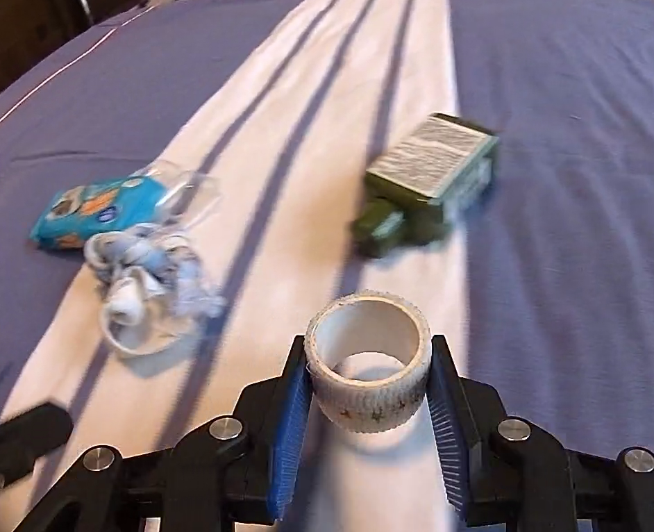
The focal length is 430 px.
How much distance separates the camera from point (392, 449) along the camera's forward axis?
4.78 inches

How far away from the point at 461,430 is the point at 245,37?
1.555ft

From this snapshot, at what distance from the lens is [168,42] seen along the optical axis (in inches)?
19.12

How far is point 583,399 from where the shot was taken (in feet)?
0.389

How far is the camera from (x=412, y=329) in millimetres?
107

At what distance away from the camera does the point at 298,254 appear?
0.188 meters

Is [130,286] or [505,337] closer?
[505,337]

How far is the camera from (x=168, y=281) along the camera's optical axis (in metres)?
0.174

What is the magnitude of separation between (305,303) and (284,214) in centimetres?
5.8

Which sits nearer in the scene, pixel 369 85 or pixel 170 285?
pixel 170 285

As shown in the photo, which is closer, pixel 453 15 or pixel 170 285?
pixel 170 285

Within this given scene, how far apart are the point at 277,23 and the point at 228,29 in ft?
0.215

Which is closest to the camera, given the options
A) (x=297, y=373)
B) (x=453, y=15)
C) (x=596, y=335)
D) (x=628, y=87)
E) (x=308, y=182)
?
(x=297, y=373)

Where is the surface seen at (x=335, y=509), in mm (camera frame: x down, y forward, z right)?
(72, 112, 1)

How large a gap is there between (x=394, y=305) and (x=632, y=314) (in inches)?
4.07

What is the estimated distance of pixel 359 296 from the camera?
11.3 centimetres

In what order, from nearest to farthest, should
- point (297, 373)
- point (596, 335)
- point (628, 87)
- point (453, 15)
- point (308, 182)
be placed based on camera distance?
point (297, 373)
point (596, 335)
point (308, 182)
point (628, 87)
point (453, 15)

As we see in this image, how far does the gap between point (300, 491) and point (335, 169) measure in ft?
0.534

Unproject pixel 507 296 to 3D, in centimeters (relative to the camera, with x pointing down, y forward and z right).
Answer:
(1.2, 15.3, 6.9)

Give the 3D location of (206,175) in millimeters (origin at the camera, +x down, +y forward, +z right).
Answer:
(-53, 244, -72)

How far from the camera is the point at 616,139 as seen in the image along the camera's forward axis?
0.211 meters

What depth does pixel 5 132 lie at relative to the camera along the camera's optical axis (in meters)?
0.401

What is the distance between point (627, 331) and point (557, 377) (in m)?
0.037
